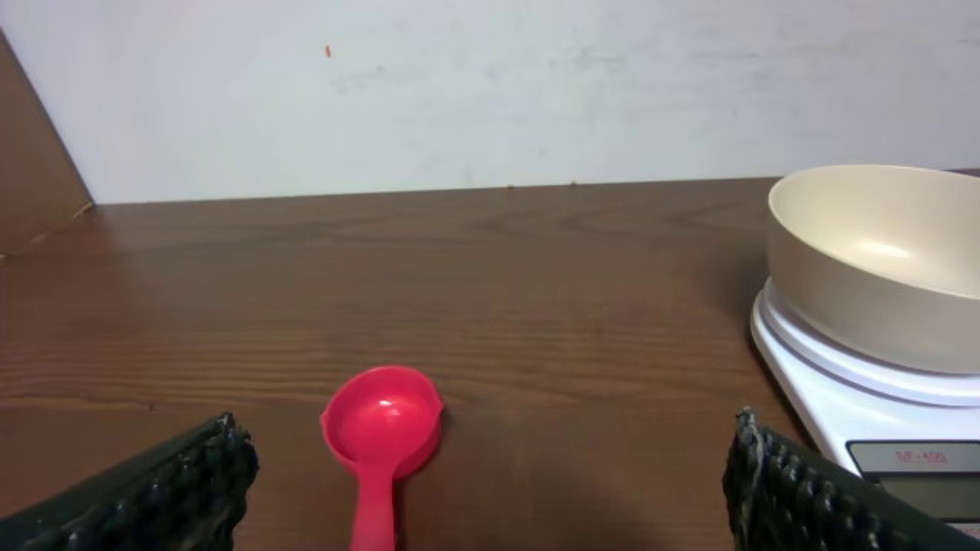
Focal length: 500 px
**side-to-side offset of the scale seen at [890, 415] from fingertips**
Right: 213 mm

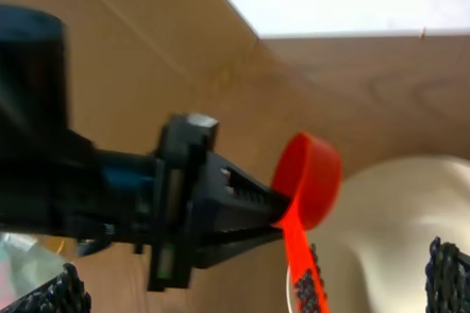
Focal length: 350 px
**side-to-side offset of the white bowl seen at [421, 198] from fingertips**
Right: 141 mm

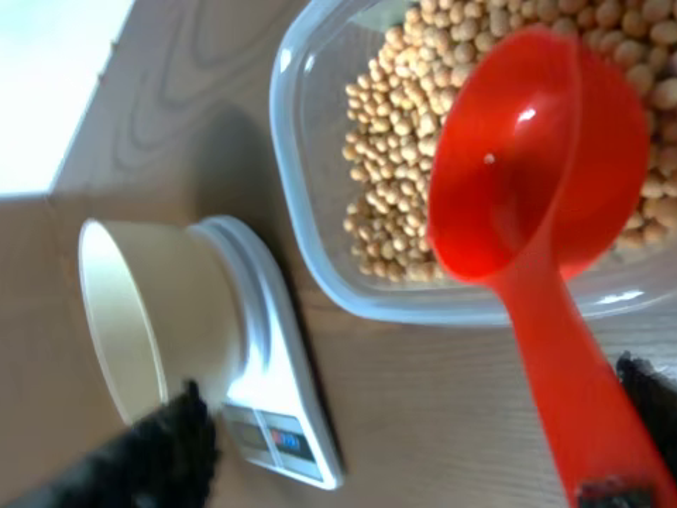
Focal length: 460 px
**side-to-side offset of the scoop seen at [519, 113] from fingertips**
Right: 34 mm

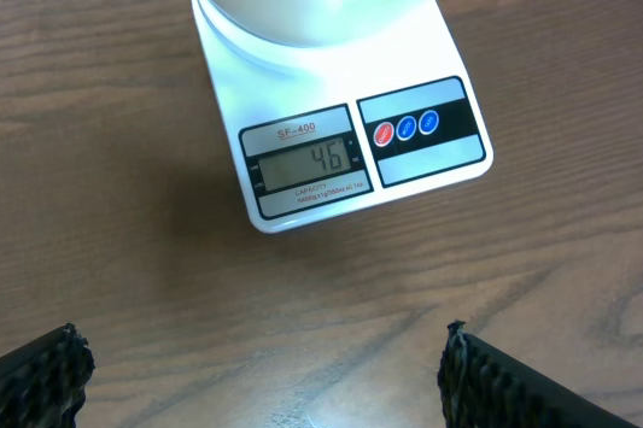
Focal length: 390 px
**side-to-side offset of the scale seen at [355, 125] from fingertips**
Right: 52 mm

